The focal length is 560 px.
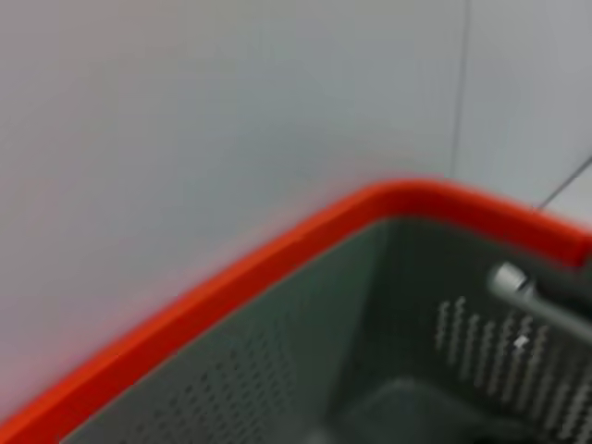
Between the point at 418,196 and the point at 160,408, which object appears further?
the point at 418,196

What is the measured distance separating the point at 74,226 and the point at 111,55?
0.072 meters

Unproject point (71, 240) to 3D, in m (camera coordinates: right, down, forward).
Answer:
(-0.092, 0.006, 0.239)

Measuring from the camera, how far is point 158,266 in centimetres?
27.5

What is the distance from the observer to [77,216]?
236 millimetres

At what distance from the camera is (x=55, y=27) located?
0.659 ft

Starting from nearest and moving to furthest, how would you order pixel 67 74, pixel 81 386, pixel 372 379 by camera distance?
pixel 67 74
pixel 81 386
pixel 372 379

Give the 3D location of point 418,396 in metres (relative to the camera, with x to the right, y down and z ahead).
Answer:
(0.099, 0.132, 0.439)

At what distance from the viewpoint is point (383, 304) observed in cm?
39.0

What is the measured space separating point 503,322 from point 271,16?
230 millimetres

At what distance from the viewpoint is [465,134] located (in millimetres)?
434

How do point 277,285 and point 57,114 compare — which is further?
point 277,285

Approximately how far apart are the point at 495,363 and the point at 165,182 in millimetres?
254

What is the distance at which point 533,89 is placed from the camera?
488 mm

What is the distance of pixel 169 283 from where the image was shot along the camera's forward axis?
28.4cm

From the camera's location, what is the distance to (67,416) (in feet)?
0.838

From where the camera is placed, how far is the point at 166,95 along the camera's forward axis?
24.0cm

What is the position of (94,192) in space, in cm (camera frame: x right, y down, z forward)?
(-8.1, -1.4, 23.7)

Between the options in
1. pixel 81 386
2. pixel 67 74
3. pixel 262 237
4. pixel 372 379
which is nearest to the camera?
pixel 67 74

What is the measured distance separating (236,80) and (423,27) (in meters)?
0.141

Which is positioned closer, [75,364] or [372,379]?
[75,364]

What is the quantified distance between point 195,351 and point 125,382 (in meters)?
0.038
